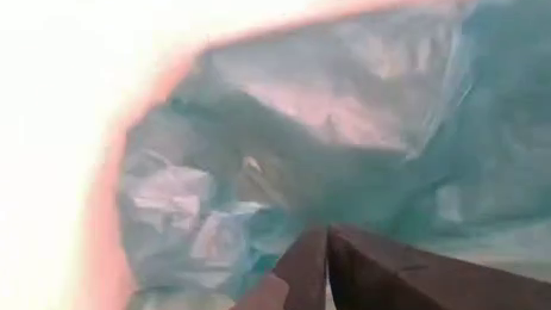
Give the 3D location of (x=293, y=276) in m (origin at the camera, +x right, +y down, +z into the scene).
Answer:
(0.003, 0.023, 0.071)

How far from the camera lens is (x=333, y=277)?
3.59 inches

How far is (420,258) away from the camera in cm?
6.9

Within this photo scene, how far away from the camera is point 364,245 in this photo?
8.3 centimetres

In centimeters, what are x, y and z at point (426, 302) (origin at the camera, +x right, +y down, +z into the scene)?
(2.1, 2.0, 5.1)

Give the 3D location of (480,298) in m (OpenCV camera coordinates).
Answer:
(0.027, 0.019, 0.049)

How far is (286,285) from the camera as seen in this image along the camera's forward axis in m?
0.07

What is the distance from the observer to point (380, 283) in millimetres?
66

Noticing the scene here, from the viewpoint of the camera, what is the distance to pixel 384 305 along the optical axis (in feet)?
0.20

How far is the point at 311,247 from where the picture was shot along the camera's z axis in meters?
0.09

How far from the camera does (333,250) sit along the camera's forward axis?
90 mm

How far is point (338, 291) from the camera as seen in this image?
8.8 centimetres
